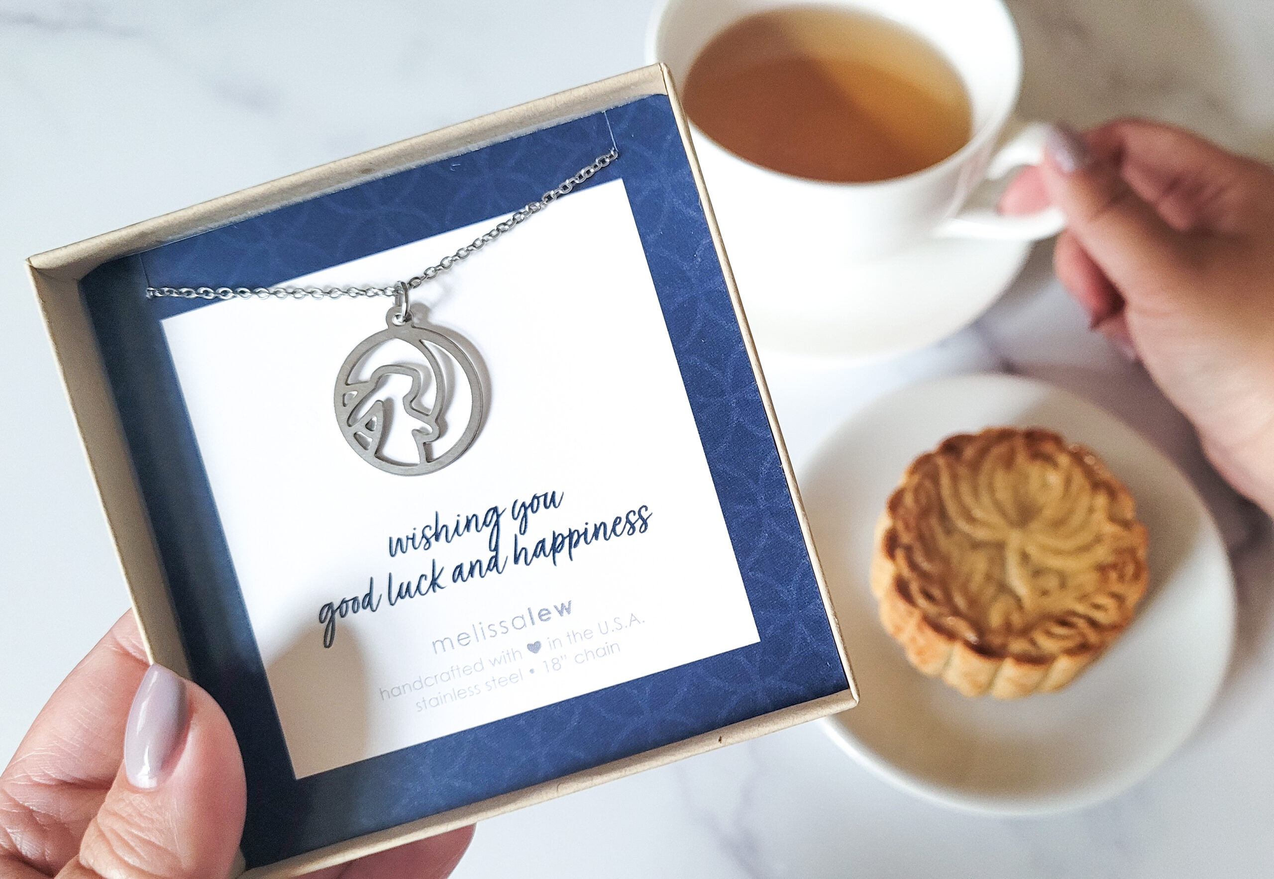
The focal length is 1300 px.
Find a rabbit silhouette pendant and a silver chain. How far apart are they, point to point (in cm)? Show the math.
Rabbit silhouette pendant: at (427, 385), depth ≈ 17.2 cm
Silver chain: at (399, 284), depth ≈ 17.2 cm
Difference in the image plane ≈ 1.4 cm
Depth difference = 17.2 - 17.2 = 0.0 cm
Straight-line distance = √(difference in the image plane² + depth difference²) = √(1.4² + 0.0²) = 1.4 cm
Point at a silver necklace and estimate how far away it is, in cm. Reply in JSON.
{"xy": [422, 339], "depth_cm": 17.1}
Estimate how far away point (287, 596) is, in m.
0.172
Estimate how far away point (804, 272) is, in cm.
24.8
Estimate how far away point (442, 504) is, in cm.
17.2
